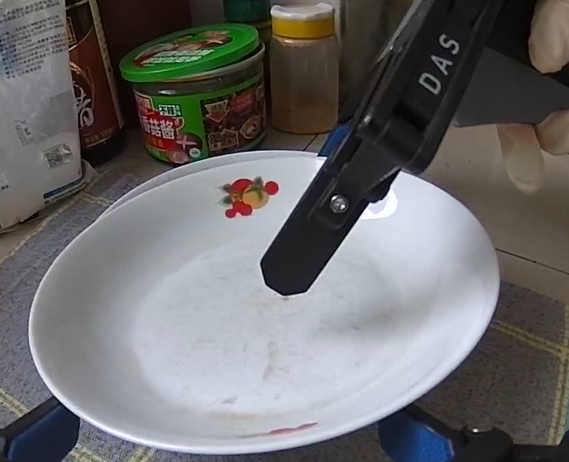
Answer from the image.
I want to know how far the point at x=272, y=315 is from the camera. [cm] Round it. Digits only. 17
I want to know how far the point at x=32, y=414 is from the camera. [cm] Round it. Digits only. 10
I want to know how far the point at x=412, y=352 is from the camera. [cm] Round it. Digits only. 15
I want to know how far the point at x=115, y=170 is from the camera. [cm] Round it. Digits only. 34
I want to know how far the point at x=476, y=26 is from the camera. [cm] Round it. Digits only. 11
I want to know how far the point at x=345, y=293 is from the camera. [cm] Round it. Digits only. 18
